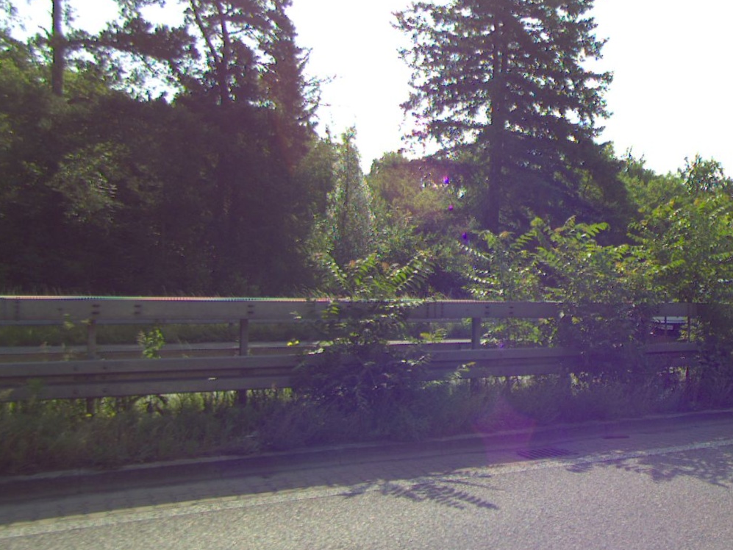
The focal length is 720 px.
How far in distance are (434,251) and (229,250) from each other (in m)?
15.3

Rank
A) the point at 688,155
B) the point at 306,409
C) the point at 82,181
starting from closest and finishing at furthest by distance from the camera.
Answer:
the point at 306,409 → the point at 82,181 → the point at 688,155

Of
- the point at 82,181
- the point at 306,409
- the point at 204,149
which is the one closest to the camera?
the point at 306,409

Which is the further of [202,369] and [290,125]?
[290,125]

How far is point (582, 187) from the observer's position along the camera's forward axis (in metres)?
43.4

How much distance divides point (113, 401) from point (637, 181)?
4975cm

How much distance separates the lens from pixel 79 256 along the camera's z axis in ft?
99.9

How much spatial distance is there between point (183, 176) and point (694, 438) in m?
27.5

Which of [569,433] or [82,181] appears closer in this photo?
[569,433]

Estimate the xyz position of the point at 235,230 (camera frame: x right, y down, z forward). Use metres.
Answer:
(-5.60, -1.86, 33.25)

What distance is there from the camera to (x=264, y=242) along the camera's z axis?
32.5 metres

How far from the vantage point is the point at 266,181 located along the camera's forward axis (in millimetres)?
32813

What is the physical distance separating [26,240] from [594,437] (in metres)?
28.7

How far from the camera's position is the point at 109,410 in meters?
7.07

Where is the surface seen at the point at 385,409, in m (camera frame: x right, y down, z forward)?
(0.20, 1.24, 6.95)

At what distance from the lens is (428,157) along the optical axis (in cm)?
3812

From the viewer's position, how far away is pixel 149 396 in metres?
7.27

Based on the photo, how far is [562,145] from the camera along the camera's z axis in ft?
116

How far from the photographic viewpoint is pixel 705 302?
9.30m

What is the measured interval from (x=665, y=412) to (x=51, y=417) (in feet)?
20.1

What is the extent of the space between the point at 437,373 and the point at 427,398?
12.4 inches

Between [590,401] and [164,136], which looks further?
[164,136]

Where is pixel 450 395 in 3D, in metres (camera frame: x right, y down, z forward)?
(0.85, 1.16, 7.23)
